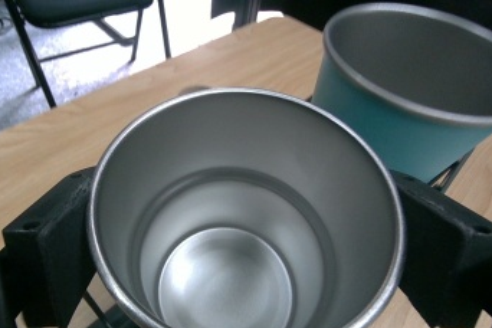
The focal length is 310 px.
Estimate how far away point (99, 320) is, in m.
0.199
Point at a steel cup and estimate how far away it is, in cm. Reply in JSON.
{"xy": [240, 222], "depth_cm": 13.2}
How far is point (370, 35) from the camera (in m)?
0.161
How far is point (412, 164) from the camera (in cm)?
13.2
